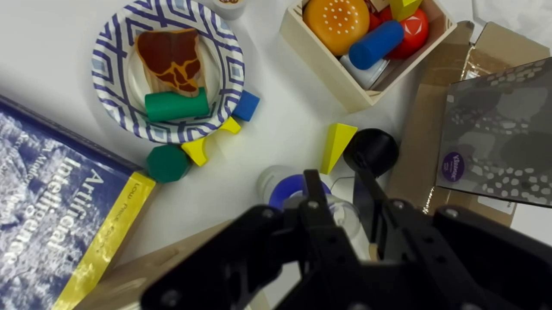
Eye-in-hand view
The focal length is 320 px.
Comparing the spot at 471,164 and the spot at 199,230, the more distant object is the spot at 199,230.
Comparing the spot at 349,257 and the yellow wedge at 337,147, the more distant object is the yellow wedge at 337,147.
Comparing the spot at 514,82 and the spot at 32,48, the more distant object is the spot at 32,48.
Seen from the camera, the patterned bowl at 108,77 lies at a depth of 12.6 inches.
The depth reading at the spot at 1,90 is 13.2 inches.
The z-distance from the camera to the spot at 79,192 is 11.7 inches.
